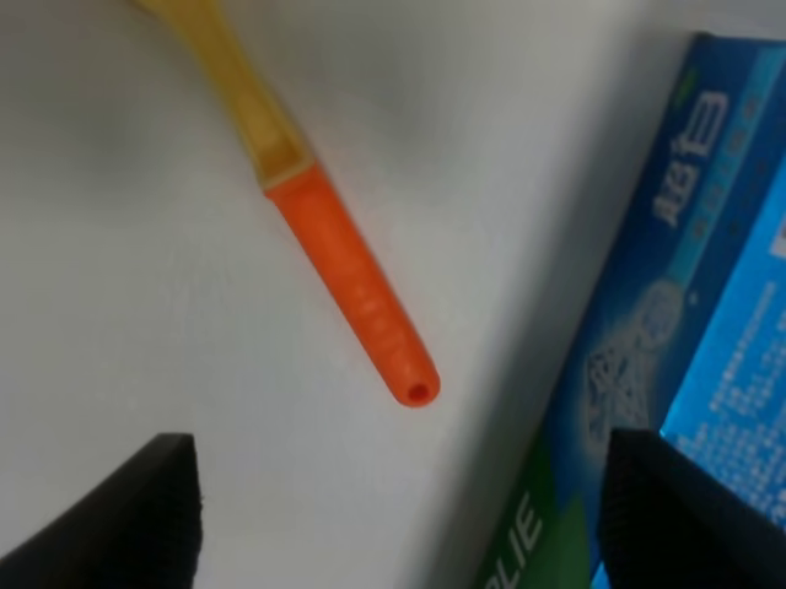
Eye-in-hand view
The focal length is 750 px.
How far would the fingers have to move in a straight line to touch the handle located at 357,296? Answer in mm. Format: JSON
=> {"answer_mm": 80}
